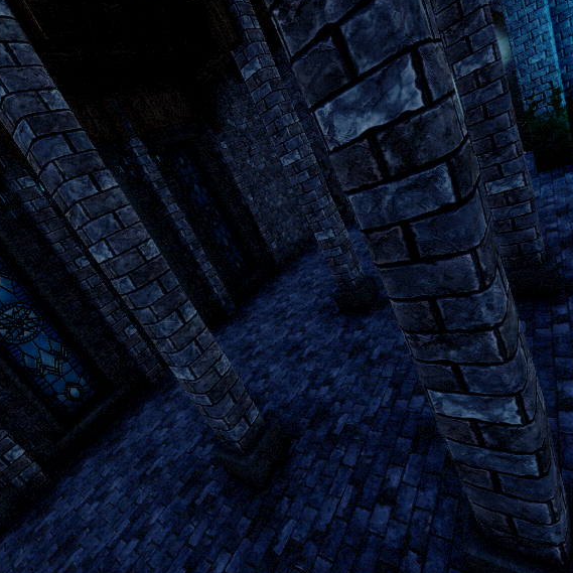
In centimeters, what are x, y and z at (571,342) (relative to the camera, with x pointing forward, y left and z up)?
(413, -351, -69)

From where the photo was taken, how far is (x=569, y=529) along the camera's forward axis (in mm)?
2196

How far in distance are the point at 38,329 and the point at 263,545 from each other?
6375mm

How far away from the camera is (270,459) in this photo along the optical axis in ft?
14.0

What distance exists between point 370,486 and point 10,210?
821 cm

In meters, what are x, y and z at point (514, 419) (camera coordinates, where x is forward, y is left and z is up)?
(1.73, -1.17, -0.68)

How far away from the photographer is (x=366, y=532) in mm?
3259

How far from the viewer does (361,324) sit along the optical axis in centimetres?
657

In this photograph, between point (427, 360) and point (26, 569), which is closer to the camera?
point (427, 360)

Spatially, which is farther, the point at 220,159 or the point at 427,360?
the point at 220,159

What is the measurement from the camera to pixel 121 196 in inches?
130

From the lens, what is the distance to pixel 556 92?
27.6 ft

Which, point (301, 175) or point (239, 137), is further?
point (239, 137)

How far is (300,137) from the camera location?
19.5ft

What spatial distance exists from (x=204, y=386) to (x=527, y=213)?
194 inches

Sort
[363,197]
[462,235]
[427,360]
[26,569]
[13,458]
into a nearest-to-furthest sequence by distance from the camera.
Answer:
[462,235], [363,197], [427,360], [26,569], [13,458]

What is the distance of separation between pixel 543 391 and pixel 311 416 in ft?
9.42

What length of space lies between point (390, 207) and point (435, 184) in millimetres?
204

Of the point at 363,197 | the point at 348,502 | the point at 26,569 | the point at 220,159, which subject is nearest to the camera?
the point at 363,197

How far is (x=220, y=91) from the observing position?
11.1m

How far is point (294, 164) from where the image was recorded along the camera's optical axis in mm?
6055

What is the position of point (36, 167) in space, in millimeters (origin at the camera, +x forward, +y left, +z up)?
(3036, 2451, 1169)

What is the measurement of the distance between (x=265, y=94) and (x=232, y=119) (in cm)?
647
